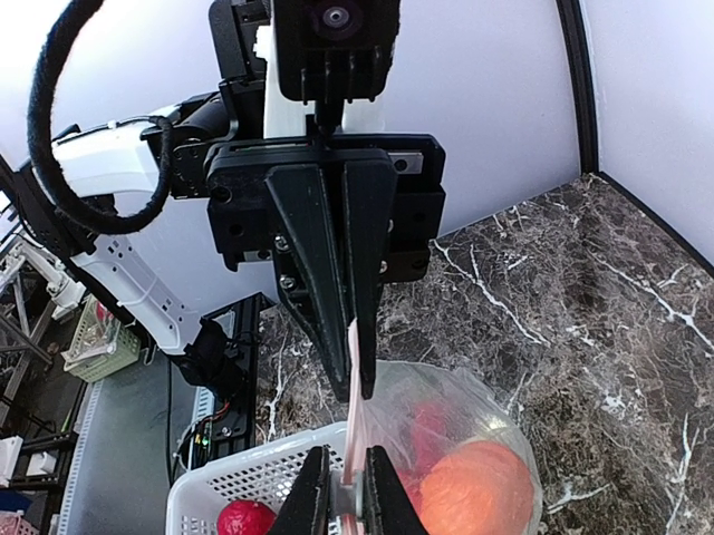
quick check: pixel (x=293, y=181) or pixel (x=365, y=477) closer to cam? I'd say pixel (x=365, y=477).
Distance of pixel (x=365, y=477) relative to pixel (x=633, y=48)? Roughly 0.637 metres.
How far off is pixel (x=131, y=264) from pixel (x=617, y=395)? It comes to 0.592 metres.
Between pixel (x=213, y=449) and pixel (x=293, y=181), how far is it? I get 0.528 metres.
